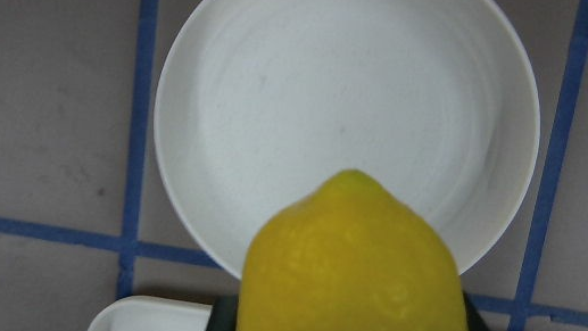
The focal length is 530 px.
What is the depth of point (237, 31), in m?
0.28
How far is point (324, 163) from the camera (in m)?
0.30
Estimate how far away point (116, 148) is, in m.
0.31
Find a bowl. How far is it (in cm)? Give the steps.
Location: (344, 52)
Edges: (153, 109), (539, 101)
Apparent size = √((539 - 153)² + (109 - 101)²) = 386 px
True size ≈ 19.8 cm
Distance = focal length · true size / apparent size = 530 · 19.8 / 386 = 27.2 cm
